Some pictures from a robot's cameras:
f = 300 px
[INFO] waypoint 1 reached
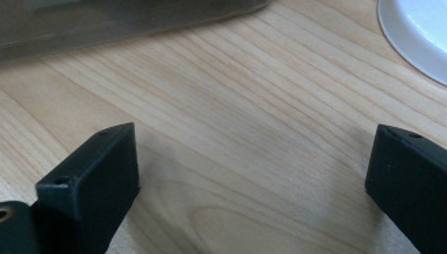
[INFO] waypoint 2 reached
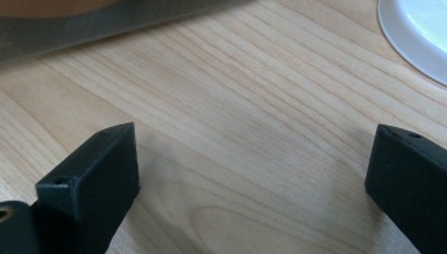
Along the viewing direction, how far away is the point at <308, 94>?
roughly 0.119m
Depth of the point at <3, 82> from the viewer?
roughly 0.122m
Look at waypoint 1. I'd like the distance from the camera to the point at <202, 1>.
roughly 0.133m
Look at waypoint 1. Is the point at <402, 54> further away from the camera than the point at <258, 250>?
yes
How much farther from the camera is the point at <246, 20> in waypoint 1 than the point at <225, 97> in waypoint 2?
0.020m
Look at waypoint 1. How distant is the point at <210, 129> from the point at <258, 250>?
roughly 0.045m
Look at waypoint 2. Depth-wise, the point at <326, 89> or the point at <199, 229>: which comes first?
the point at <199, 229>
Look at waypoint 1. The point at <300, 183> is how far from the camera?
roughly 0.102m
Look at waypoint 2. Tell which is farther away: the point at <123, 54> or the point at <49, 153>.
the point at <123, 54>
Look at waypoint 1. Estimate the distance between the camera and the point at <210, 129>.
roughly 0.112m
